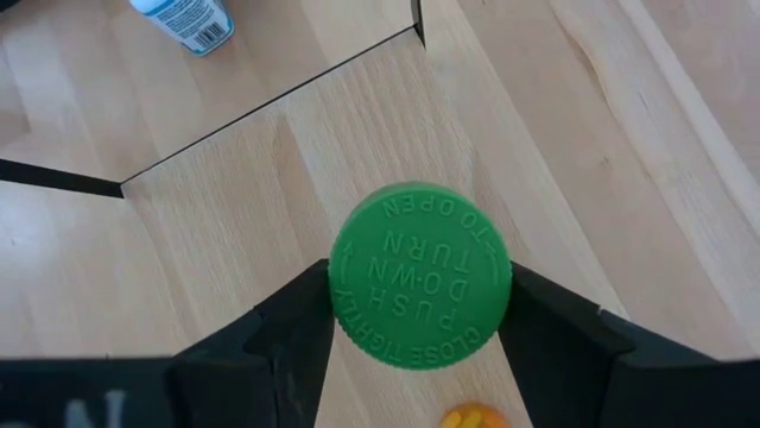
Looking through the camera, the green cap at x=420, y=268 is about 9.2 cm away.
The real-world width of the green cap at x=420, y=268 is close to 4.4 cm.
